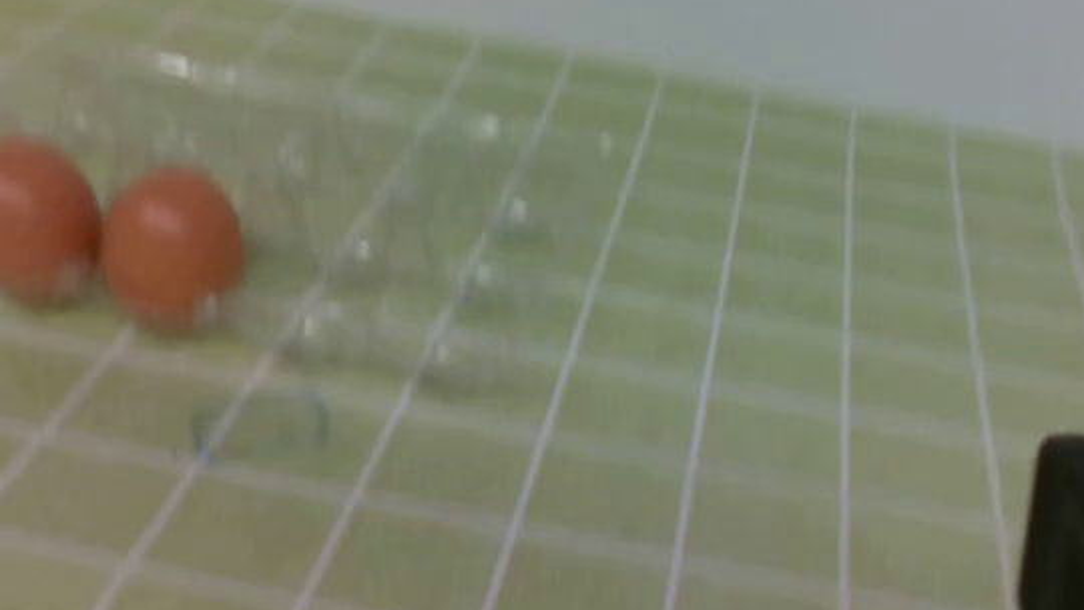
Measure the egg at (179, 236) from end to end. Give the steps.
True size ≈ 4.8 cm
Opposite edges: (126, 306), (218, 187)
Size in the image = sqrt((218 - 126)^2 + (306 - 187)^2) = 150 px
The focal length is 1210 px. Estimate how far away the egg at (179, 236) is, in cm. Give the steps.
Distance = focal length * true size / size in the image = 1210 * 4.8 / 150 = 38.7 cm
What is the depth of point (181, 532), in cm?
34.4
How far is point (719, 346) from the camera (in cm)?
44.5
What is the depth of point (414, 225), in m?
0.483
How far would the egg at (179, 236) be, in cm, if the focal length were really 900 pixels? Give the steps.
Distance = focal length * true size / size in the image = 900 * 4.8 / 150 = 28.8 cm
